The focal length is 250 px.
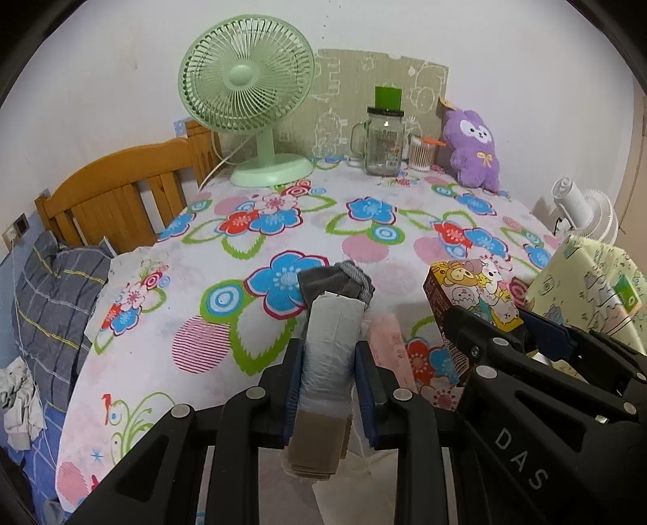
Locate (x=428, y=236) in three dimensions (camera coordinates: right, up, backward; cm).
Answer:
(13.1, 5.9, -29.8)

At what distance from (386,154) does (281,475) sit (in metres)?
0.493

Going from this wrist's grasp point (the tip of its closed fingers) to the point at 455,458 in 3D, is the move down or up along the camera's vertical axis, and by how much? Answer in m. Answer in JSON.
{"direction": "down", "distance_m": 0.023}

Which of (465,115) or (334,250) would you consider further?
(465,115)

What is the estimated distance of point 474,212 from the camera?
14.11 inches

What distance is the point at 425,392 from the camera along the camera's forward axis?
0.513ft

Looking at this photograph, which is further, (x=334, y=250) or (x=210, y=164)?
(x=210, y=164)

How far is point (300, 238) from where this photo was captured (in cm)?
29.4

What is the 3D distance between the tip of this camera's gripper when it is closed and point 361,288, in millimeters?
72

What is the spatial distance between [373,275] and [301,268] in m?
0.074

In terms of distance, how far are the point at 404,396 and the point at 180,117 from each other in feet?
2.300

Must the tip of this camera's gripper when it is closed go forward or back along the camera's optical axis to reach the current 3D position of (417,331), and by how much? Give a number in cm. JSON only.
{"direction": "forward", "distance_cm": 6.5}

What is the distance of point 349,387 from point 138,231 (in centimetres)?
83.2

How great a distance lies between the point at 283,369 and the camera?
0.092 metres

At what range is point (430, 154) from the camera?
472 millimetres

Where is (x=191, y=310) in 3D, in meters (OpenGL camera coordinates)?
(-0.129, -0.027, -0.213)

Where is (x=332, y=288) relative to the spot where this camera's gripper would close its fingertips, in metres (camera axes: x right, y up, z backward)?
(0.005, 0.030, -0.055)

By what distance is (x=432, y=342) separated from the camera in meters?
0.187

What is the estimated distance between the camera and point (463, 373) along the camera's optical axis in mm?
116

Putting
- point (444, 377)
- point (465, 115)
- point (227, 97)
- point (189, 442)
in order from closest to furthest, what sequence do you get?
1. point (189, 442)
2. point (444, 377)
3. point (227, 97)
4. point (465, 115)

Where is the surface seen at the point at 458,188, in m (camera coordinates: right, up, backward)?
(0.275, 0.195, -0.437)

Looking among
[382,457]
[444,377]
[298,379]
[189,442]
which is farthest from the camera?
[444,377]

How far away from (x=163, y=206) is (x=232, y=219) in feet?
1.407

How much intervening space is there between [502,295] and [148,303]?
312mm

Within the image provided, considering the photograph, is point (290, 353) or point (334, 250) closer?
point (290, 353)

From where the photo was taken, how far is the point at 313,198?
1.236ft

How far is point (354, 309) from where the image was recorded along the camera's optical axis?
12.5 centimetres
